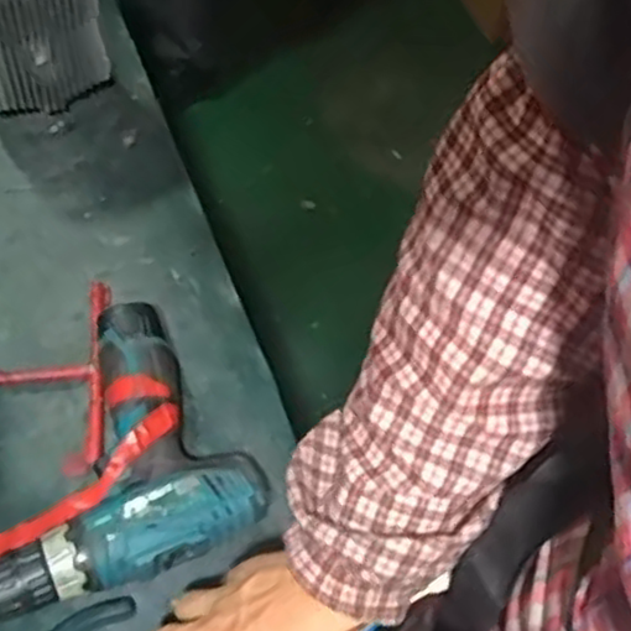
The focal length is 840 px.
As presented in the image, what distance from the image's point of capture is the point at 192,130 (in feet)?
6.361

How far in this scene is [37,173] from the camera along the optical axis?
0.800 meters

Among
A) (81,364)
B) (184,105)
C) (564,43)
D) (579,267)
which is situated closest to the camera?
(564,43)

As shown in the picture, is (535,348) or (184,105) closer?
(535,348)

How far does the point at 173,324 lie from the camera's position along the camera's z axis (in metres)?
0.698

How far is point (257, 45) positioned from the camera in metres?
2.146

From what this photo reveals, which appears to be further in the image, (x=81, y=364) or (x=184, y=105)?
(x=184, y=105)

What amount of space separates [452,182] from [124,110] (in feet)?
1.994

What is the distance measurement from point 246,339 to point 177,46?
1.410 meters

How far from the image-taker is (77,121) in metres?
0.851

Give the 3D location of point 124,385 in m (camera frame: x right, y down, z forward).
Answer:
(-0.136, 0.049, 0.600)

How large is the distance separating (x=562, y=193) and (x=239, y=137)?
1788 millimetres

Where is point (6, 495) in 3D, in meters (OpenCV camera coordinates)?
(-0.216, 0.125, 0.591)

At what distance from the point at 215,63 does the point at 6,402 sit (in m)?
1.547

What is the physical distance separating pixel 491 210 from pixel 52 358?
1.440 ft

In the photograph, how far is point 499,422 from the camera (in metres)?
0.373

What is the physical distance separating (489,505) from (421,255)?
4.87 inches

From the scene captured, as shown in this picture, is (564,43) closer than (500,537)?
Yes

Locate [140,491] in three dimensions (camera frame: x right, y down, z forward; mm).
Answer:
(-114, 114, 552)

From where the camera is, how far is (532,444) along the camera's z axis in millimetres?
381

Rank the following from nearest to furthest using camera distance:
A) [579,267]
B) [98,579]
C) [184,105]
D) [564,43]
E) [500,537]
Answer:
[564,43], [579,267], [500,537], [98,579], [184,105]

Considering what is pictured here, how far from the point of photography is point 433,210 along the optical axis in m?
0.349

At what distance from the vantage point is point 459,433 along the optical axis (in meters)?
0.383
